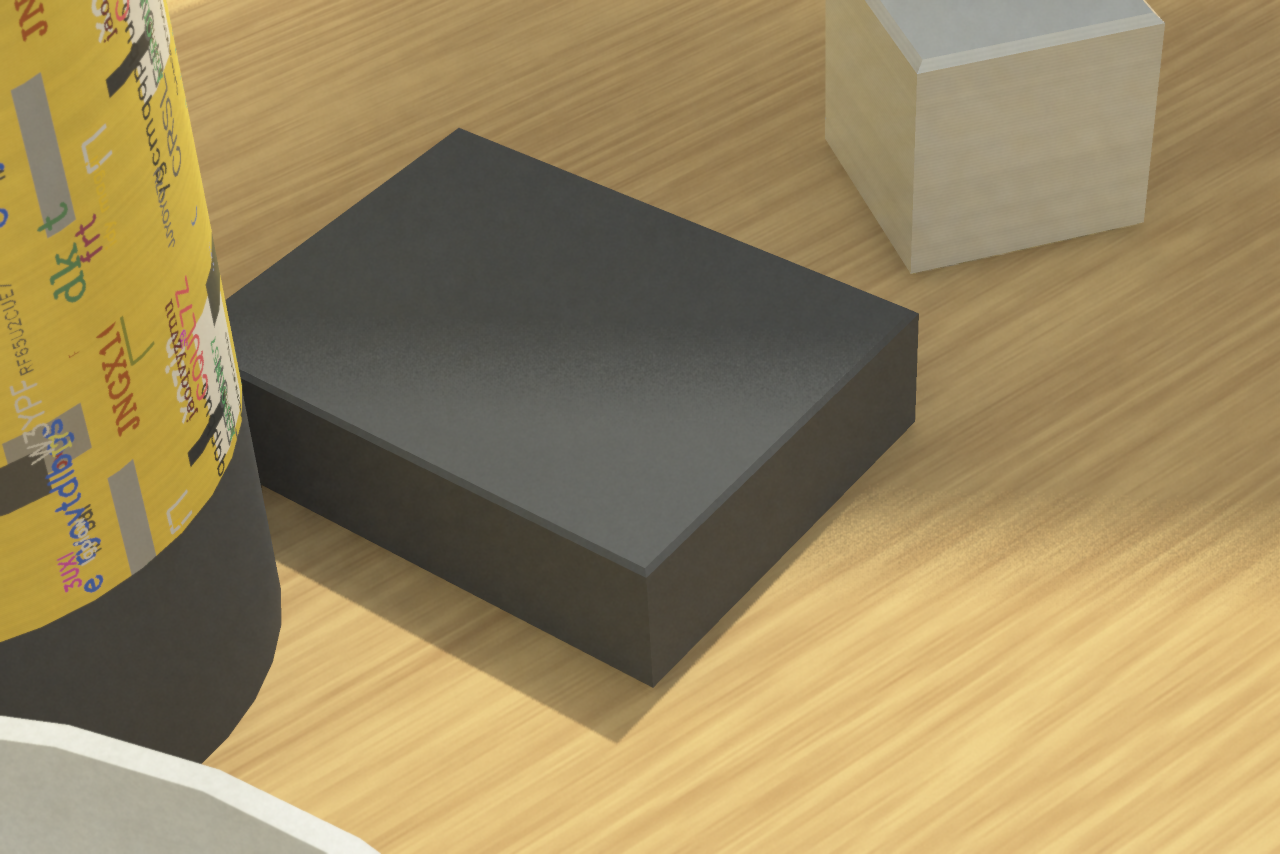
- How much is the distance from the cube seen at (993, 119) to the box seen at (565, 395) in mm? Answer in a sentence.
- A string stretched from the cube seen at (993, 119) to the box seen at (565, 395) would measure 91 mm.
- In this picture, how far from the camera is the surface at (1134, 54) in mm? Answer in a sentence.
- From the viewpoint of this photo, the surface at (1134, 54) is 409 mm away.
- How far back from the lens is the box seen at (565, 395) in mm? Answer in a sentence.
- The box seen at (565, 395) lies at roughly 371 mm from the camera.
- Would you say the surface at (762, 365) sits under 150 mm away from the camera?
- no
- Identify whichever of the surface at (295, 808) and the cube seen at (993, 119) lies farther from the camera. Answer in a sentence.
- Between the surface at (295, 808) and the cube seen at (993, 119), the greater distance from the camera belongs to the cube seen at (993, 119).
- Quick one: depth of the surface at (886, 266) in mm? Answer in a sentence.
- In camera coordinates, the surface at (886, 266) has a depth of 429 mm.
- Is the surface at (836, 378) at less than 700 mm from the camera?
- yes
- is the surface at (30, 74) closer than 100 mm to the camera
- no
